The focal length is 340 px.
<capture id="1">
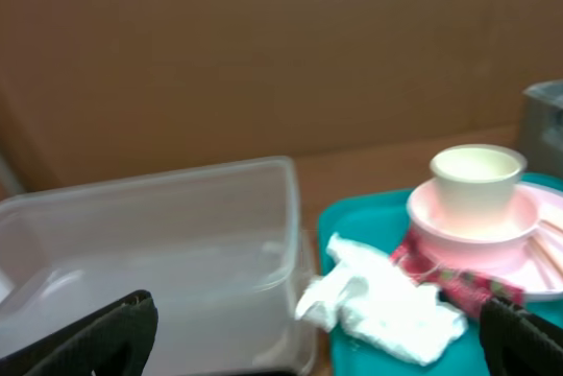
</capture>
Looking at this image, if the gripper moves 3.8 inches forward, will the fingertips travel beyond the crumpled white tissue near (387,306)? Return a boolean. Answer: false
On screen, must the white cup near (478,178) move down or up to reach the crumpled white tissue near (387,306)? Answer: down
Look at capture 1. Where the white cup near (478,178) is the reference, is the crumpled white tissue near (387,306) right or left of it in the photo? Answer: left
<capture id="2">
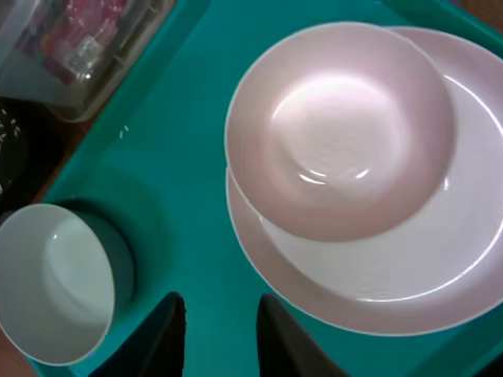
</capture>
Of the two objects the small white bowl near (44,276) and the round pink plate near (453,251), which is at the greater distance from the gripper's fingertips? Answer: the small white bowl
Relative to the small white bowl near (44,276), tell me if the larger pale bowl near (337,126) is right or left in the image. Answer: right
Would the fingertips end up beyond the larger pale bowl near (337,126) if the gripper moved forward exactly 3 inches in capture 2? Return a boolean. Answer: false
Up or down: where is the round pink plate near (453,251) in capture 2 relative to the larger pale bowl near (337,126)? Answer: down
